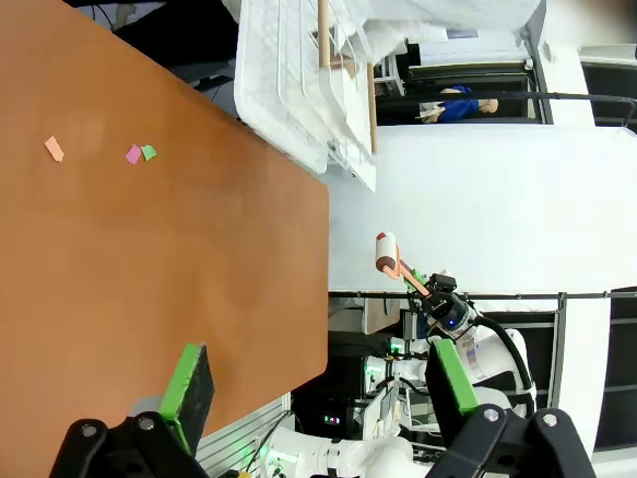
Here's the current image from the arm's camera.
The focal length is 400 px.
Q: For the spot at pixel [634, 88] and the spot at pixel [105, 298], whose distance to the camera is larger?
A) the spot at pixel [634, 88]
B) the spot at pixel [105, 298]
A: A
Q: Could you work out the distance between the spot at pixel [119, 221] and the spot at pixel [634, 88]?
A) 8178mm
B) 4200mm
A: B
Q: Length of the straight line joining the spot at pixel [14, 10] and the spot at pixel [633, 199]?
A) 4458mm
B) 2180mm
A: B
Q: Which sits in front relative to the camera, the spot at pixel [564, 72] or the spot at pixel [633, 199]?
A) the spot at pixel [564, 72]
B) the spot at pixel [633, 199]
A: B
